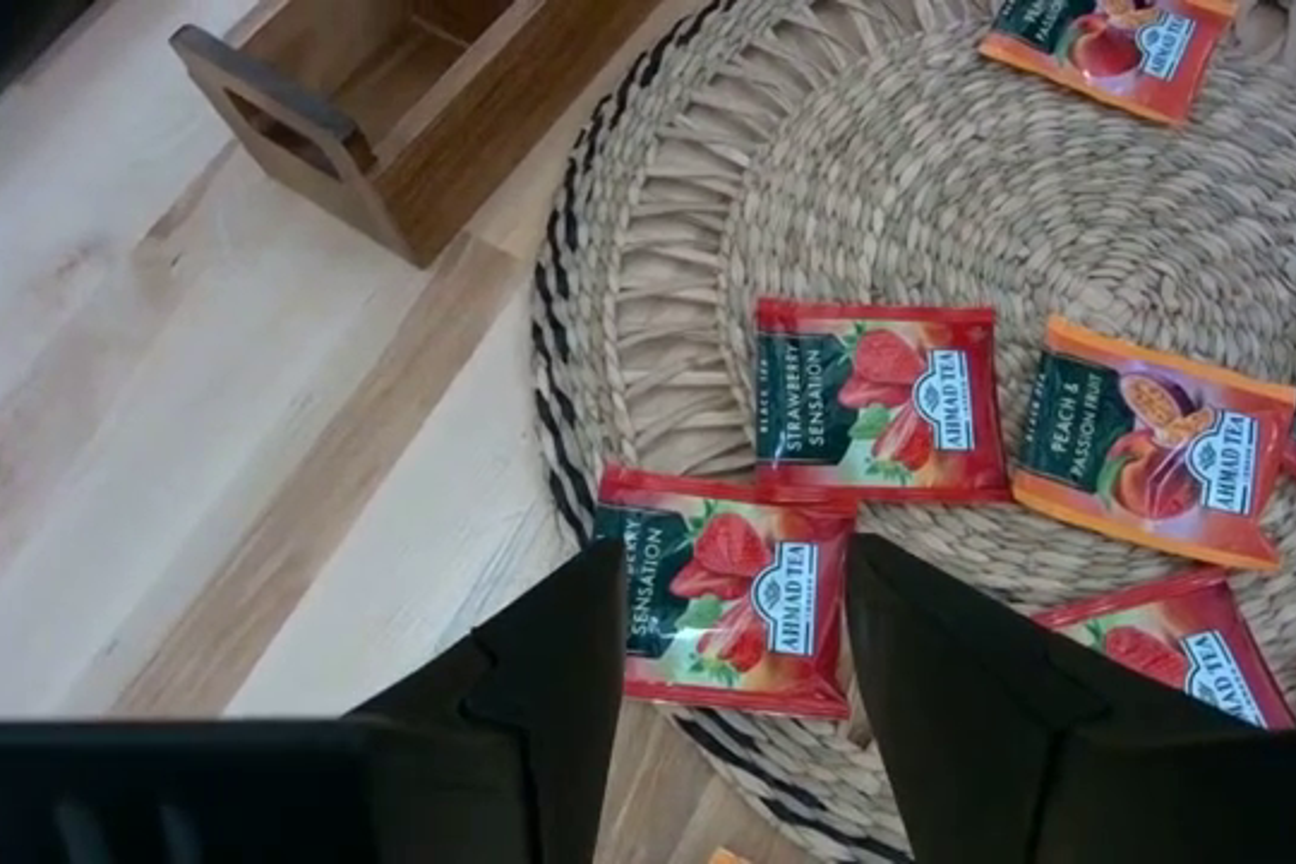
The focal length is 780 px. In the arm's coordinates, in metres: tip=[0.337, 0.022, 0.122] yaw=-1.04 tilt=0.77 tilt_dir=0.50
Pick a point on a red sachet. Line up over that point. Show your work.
Red sachet: pixel (726, 630)
Going straight down, the gripper lands at: (697, 678)
Gap right in the picture ~ 0.007 m
Gap up in the picture ~ 0.012 m
Picture right, in the arm's axes = (cos(yaw), sin(yaw)) = (cos(-1.04), sin(-1.04)) = (0.506, -0.862)
Picture up, in the arm's axes = (-sin(yaw), cos(yaw)) = (0.862, 0.506)
Move = gap right * picture right + gap up * picture up = 0.007 * (0.506, -0.862) + 0.012 * (0.862, 0.506) = (0.014, 0.000) m
Goal = tip + move = (0.337, 0.022) + (0.014, 0.000) = (0.351, 0.022) m
Distance to move = sqrt(0.014**2 + 0.000**2) = 0.014 m
Lined up already (within 0.02 m)? 0.014 < 0.02, so yes
